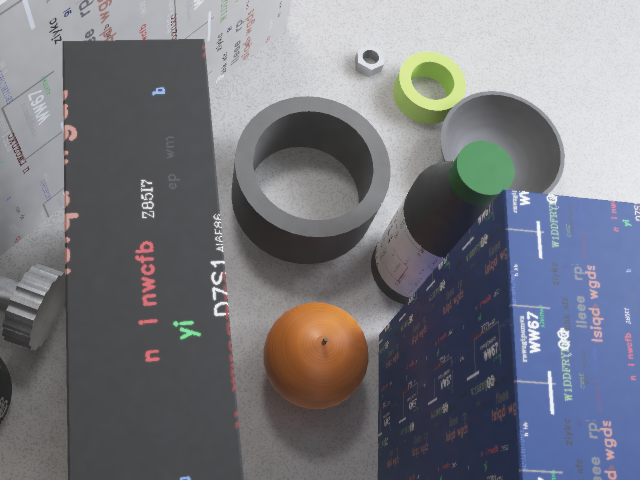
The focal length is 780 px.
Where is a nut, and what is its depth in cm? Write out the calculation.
Location: (372, 55)
Endpoints: (369, 44), (369, 76)
Apparent span = 76 − 44 = 32 px
Physical span ≈ 2.4 cm
Distance = focal length × physical span ÷ apparent span = 780 × 2.4 ÷ 32 = 58.5 cm
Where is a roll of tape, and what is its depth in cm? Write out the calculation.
Location: (325, 136)
Endpoints: (269, 254), (343, 104)
Apparent span = √((343 − 269)² + (254 − 104)²) = 167 px
Physical span ≈ 10.8 cm
Distance = focal length × physical span ÷ apparent span = 780 × 10.8 ÷ 167 = 50.4 cm
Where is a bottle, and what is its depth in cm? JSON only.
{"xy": [438, 216], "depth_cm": 41.0}
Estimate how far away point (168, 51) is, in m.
0.329
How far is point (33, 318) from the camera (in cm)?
42.9
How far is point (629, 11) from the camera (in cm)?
63.6
